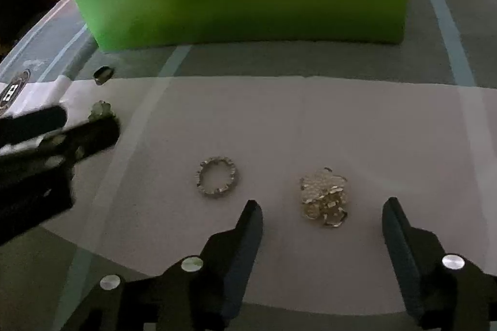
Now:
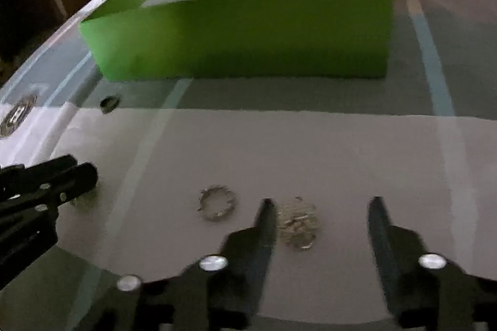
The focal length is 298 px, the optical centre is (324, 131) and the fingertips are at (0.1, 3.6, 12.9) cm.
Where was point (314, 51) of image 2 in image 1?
[326, 12]
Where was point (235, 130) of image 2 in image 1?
[238, 97]
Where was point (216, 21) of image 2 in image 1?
out of view
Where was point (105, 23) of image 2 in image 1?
out of view
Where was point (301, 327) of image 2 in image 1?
[310, 318]
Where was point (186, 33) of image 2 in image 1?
out of view
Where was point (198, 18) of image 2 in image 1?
out of view
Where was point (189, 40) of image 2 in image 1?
[188, 4]
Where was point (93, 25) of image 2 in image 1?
out of view
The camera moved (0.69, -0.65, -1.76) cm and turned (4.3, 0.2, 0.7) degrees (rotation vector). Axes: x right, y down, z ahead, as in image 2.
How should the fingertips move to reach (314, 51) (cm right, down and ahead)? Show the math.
Same point in image 1: (326, 12)
Lens distortion: too large to triangulate
Estimated depth: about 20.9 cm
Right of the camera = (x - centre x) * depth / focal length = (314 - 324) * 20.9 / 298 = -0.7 cm
Down from the camera = (y - centre y) * depth / focal length = (51 - 131) * 20.9 / 298 = -5.6 cm
Offset = (right, down, depth) - fingertips = (-0.7, -5.6, 20.9) - (0.1, 3.6, 12.9) = (-0.8, -9.2, 8.0) cm
Between the fingers? no
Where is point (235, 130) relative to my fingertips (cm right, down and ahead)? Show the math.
Same point in image 1: (238, 97)
Lens distortion: too large to triangulate
Estimated depth: about 19.6 cm
Right of the camera: about -6.0 cm
Down from the camera: about -0.1 cm
Offset = (right, down, depth) - fingertips = (-6.0, -0.1, 19.6) - (0.1, 3.6, 12.9) = (-6.1, -3.7, 6.7) cm
Between the fingers? no
